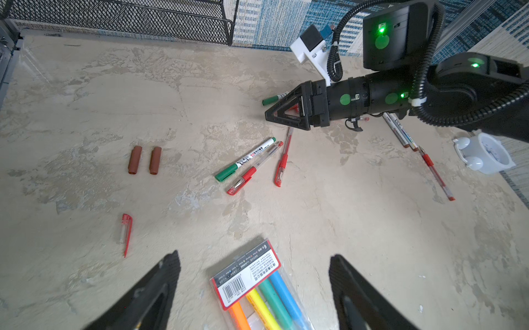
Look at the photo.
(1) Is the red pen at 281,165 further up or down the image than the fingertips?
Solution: The red pen at 281,165 is further up in the image.
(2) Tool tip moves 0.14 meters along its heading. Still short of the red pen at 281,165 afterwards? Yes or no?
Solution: Yes.
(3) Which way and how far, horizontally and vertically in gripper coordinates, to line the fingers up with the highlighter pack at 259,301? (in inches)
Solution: The alignment correction needed for the highlighter pack at 259,301 in the gripper frame is 0.4 inches to the right and 6.9 inches down.
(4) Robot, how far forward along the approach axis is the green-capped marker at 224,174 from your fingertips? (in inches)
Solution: 8.1 inches forward.
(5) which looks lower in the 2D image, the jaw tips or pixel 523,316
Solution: In the 2D image, pixel 523,316 appears lower than the jaw tips.
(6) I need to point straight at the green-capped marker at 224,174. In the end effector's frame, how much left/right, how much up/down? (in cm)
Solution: Shift 4.6 centimeters to the left and 7.3 centimeters down.
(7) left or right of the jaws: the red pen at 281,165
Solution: Right, I think.
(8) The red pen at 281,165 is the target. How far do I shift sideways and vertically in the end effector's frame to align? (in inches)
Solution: Aligning the claw with the red pen at 281,165 in the gripper's frame takes 2.2 inches to the right and 3.1 inches down.
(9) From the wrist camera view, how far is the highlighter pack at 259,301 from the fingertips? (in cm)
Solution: 19.1 centimeters from the fingertips.
